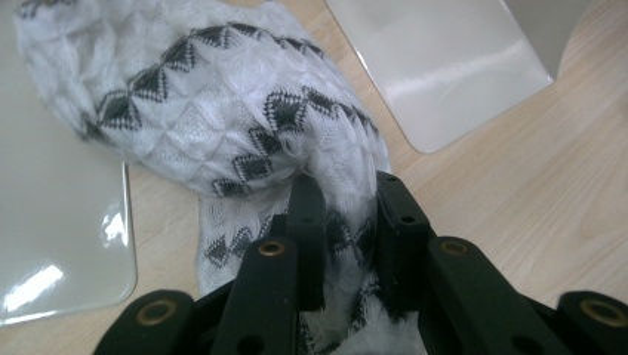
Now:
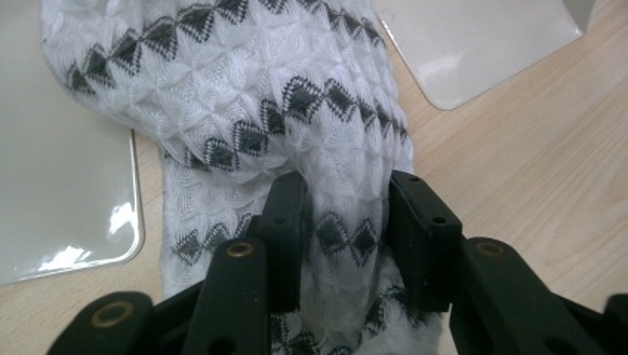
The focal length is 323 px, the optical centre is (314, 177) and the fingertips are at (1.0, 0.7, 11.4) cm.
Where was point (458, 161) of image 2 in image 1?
[438, 203]
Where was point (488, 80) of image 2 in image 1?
[466, 125]
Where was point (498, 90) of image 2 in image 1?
[476, 134]
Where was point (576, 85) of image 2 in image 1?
[549, 128]
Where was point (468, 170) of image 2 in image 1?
[448, 211]
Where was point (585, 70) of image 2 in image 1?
[557, 114]
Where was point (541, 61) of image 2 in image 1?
[515, 106]
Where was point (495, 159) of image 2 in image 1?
[474, 199]
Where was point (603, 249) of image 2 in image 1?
[576, 285]
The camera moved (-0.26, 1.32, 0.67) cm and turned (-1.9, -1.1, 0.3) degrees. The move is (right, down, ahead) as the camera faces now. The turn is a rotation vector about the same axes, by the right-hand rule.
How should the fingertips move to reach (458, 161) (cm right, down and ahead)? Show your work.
Match in image 1: (438, 203)
Lens distortion: small
With the camera's turn undone = (438, 203) rotated by (1.9, 1.1, -0.3) degrees = (445, 192)
Parallax in y = 192 - 161 = 31 px
Pixels from centre = 192 - 177 = 15 px
Depth = (focal length * move down - pixels from centre * move ahead) / parallax = (323 * 1.32 - 15 * 0.67) / 31 = (426.36 - 10.05) / 31 = 416.31 / 31 = 13.4 cm
Right of the camera = (x - centre x) * depth / focal length = (458 - 314) * 13.4 / 323 = 6.0 cm
Down from the camera = (y - centre y) * depth / focal length = (161 - 177) * 13.4 / 323 = -0.7 cm
Offset = (right, down, depth) - fingertips = (6.0, -0.7, 13.4) - (1.0, 0.7, 11.4) = (5.0, -1.4, 2.0) cm
Between the fingers? no
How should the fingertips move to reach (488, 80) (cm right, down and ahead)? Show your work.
Match in image 1: (466, 125)
Lens distortion: small
With the camera's turn undone = (466, 125) rotated by (1.9, 1.1, -0.3) degrees = (474, 113)
Parallax in y = 113 - 80 = 33 px
Pixels from centre = 113 - 177 = -64 px
Depth = (focal length * move down - pixels from centre * move ahead) / parallax = (323 * 1.32 - (-64) * 0.67) / 33 = (426.36 - (-42.88)) / 33 = 469.24 / 33 = 14.2 cm
Right of the camera = (x - centre x) * depth / focal length = (488 - 314) * 14.2 / 323 = 7.6 cm
Down from the camera = (y - centre y) * depth / focal length = (80 - 177) * 14.2 / 323 = -4.3 cm
Offset = (right, down, depth) - fingertips = (7.6, -4.3, 14.2) - (1.0, 0.7, 11.4) = (6.6, -5.0, 2.8) cm
Between the fingers? no
